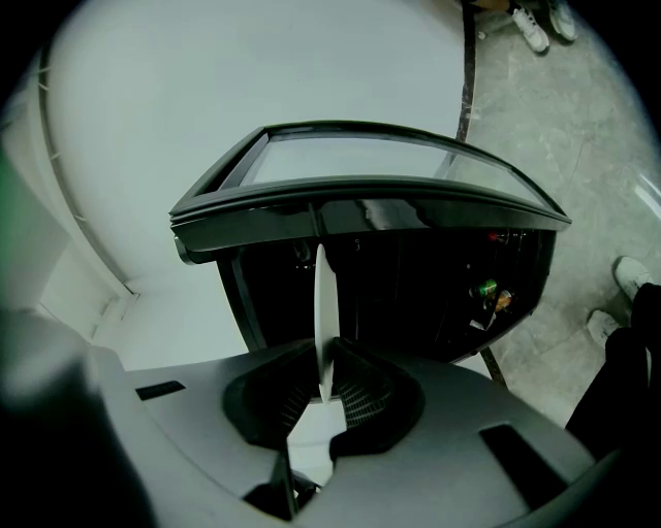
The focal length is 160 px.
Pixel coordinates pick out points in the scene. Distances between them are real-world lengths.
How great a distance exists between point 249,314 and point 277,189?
164mm

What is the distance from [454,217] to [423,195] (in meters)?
0.05

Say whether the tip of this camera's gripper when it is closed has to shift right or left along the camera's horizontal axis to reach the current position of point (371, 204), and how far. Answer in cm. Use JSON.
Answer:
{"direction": "right", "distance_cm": 3.9}

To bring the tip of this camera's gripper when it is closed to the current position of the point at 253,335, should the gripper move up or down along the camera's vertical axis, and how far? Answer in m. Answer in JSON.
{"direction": "down", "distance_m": 0.051}

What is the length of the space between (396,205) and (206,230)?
154 mm

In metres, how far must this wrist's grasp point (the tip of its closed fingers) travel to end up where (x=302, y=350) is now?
0.02

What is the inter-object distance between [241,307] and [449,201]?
0.859 ft

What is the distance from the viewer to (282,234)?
121mm

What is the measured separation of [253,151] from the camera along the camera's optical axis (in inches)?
8.46

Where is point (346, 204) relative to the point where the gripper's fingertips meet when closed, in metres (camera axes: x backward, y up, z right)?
(-0.003, 0.096, 0.020)

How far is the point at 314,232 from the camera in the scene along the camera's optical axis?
0.409 feet

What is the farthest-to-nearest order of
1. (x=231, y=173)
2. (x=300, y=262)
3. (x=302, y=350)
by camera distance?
(x=300, y=262)
(x=231, y=173)
(x=302, y=350)

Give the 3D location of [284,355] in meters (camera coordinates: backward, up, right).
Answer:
(-0.075, -0.050, -0.024)

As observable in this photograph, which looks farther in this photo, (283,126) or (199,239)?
(283,126)

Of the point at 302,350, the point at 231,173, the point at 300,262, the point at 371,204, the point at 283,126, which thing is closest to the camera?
the point at 302,350

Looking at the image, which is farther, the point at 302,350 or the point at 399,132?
the point at 399,132

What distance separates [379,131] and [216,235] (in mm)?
461

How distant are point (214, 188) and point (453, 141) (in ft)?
2.14

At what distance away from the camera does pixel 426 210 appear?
0.12 meters

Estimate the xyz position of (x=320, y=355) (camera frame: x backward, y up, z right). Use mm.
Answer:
(-92, -60, -5)

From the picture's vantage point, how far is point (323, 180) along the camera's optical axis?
101mm

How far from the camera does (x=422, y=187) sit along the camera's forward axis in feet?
0.35

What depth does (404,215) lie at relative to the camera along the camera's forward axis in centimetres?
12.3

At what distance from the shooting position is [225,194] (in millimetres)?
95

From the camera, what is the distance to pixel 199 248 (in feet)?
0.38

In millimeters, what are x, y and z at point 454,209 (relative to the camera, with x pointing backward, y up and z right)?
(-123, 52, 123)

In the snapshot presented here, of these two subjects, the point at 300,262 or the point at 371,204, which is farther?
the point at 300,262
